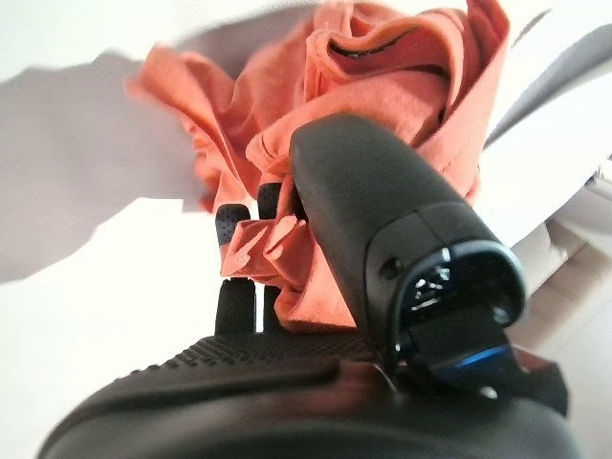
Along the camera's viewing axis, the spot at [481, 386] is 5 cm out.
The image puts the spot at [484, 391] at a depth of 5 cm.
